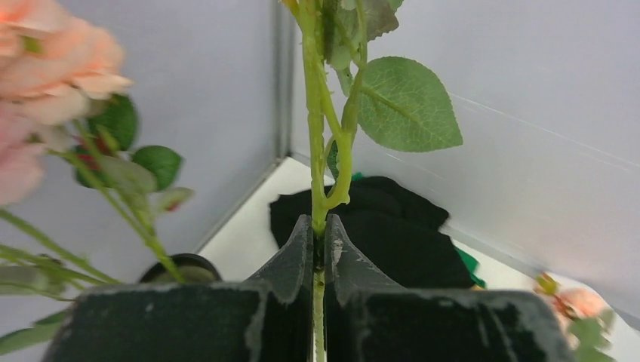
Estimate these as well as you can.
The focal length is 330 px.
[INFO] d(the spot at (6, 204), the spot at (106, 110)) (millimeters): 79
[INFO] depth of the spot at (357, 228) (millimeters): 489
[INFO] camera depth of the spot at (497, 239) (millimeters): 557
